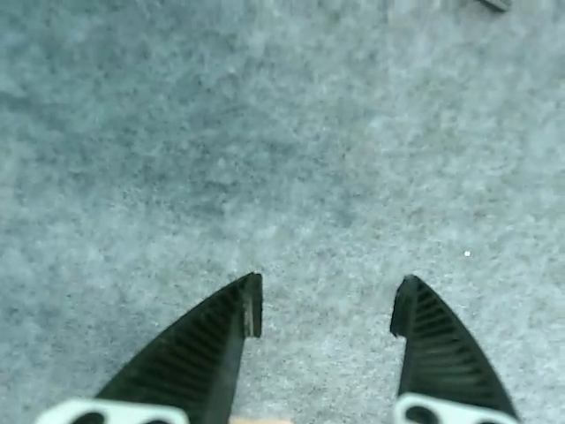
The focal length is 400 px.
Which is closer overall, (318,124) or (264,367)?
(318,124)

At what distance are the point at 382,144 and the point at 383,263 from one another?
45 millimetres

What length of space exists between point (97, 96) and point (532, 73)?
139mm

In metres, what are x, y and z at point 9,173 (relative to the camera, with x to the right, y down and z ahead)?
(-0.098, -0.013, 0.137)

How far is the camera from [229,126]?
13.2 centimetres

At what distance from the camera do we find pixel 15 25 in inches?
4.77

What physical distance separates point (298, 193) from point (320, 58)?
0.045 m

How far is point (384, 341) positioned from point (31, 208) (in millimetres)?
142

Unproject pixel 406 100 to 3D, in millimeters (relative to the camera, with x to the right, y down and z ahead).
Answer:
(37, -36, 129)

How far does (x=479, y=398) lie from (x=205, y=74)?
0.372 feet

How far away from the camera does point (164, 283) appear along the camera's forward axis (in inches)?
5.98

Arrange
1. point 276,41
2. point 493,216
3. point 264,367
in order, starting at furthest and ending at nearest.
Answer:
point 264,367
point 493,216
point 276,41

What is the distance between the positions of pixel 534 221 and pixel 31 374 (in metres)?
0.207

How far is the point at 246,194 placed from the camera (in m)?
0.140

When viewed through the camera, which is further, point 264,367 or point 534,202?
point 264,367

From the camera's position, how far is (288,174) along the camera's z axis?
0.138m

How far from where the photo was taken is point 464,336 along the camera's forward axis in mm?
95

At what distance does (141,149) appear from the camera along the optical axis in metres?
0.135

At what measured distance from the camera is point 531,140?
134mm

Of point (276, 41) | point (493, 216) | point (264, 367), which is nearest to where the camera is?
point (276, 41)

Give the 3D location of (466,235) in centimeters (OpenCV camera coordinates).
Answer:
(6.3, 0.8, 14.6)

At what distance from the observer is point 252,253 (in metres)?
0.148
